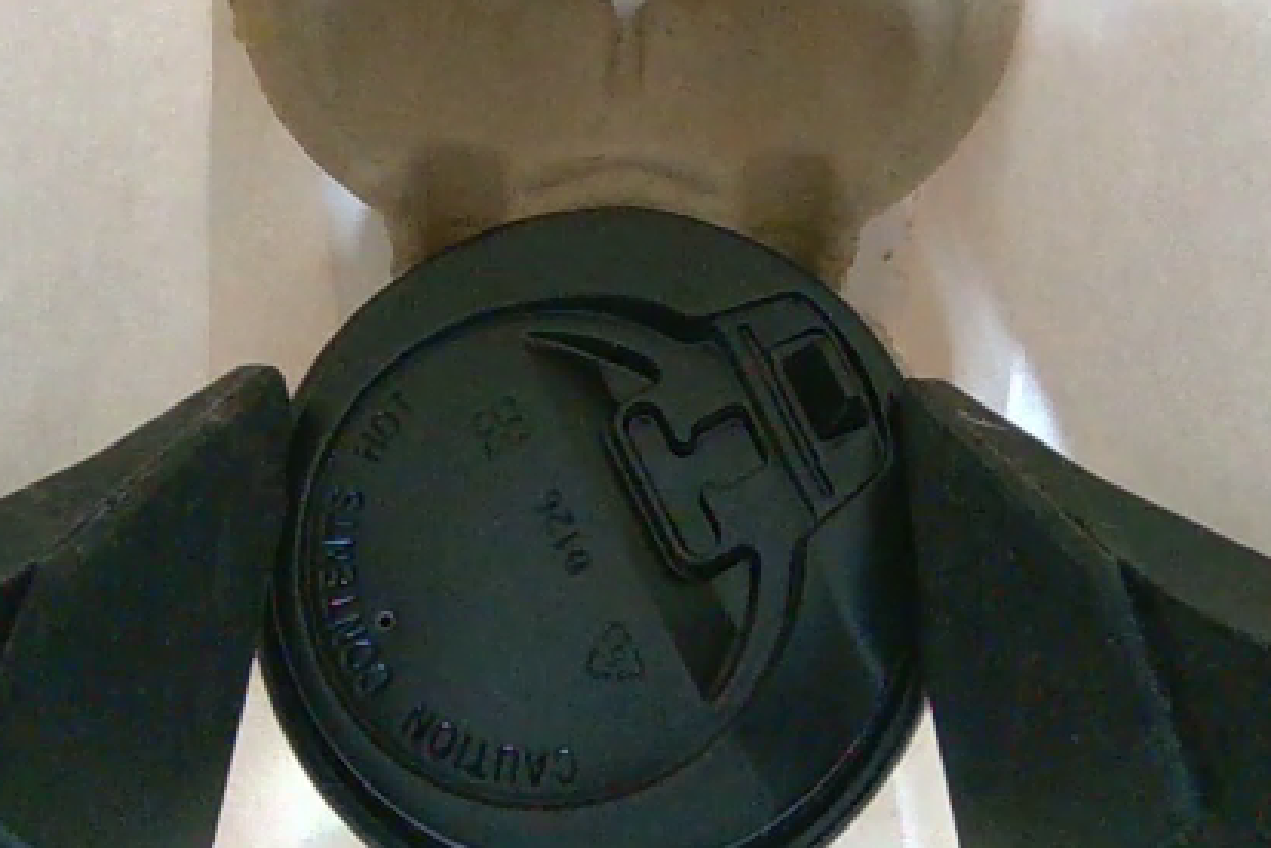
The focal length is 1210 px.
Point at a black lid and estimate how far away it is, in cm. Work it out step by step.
Location: (594, 652)
Edge pixels: (278, 592), (906, 550)
Apparent span = √((906 − 278)² + (592 − 550)²) = 629 px
Real span ≈ 6.8 cm
Distance from the camera = focal length × real span / apparent span = 1210 × 6.8 / 629 = 13.1 cm
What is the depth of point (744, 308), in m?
0.135
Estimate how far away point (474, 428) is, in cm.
13.3
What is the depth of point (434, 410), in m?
0.133
